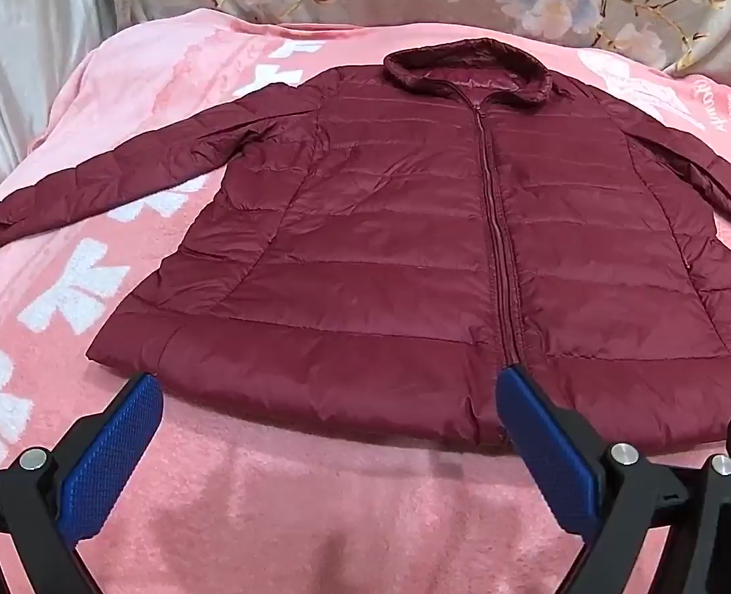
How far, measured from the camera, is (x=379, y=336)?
0.722 feet

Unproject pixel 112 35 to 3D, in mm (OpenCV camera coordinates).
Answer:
(-520, -535, 603)

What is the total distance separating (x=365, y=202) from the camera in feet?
1.085

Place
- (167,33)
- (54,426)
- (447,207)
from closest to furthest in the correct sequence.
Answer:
(54,426)
(447,207)
(167,33)

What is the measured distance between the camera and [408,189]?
1.104ft

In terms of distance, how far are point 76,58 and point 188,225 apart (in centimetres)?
59.8

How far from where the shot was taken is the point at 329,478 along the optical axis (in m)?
0.199

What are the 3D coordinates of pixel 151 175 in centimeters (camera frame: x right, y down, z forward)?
(-22.5, -12.5, 37.6)

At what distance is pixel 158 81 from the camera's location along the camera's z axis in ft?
1.778

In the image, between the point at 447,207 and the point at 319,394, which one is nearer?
the point at 319,394

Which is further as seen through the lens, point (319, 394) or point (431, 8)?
point (431, 8)

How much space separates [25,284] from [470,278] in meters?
0.392

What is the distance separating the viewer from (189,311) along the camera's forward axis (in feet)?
0.815

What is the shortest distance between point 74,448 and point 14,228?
437mm

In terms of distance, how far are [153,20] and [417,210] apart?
741mm

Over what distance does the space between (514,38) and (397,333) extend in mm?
688

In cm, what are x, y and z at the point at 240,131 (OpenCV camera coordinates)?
(-13.3, -17.8, 40.3)

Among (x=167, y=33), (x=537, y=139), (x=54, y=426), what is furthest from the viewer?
(x=167, y=33)

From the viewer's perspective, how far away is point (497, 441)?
0.593 feet

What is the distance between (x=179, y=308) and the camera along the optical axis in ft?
0.823

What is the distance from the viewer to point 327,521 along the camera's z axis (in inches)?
7.23

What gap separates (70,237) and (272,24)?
614 mm

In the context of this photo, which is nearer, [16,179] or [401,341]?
[401,341]
